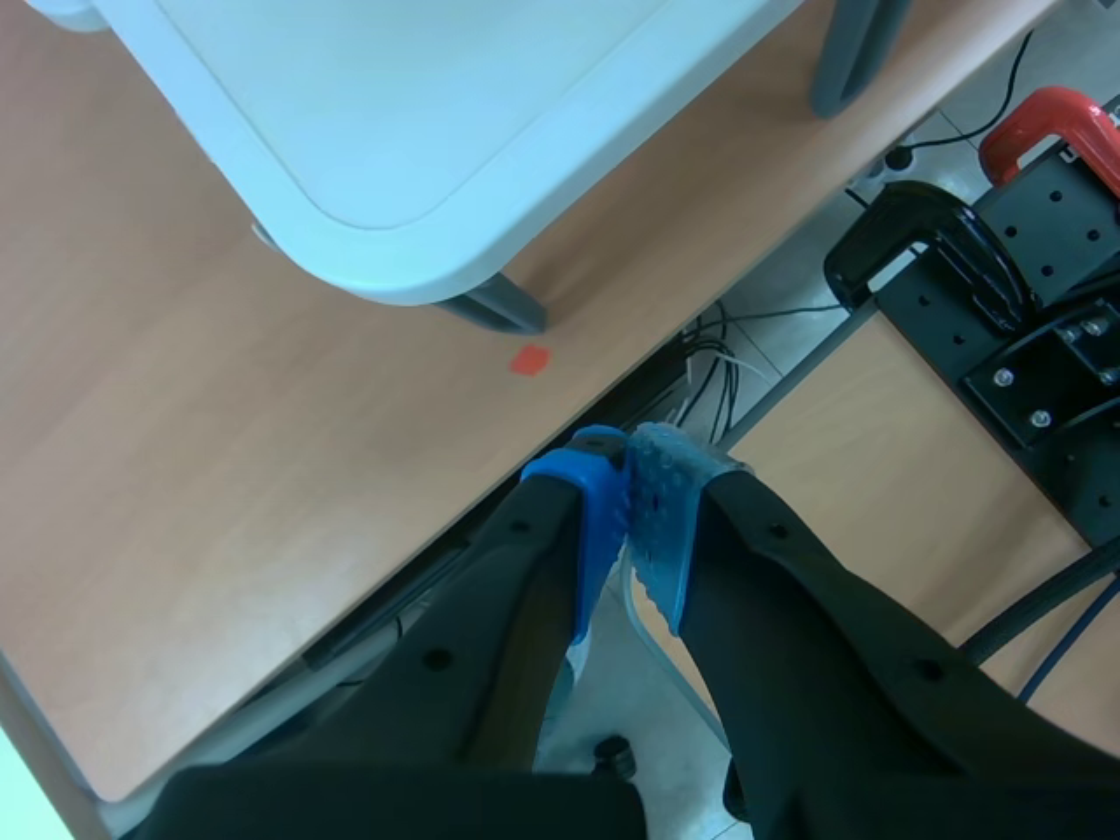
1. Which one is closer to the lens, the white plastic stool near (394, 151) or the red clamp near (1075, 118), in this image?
the white plastic stool
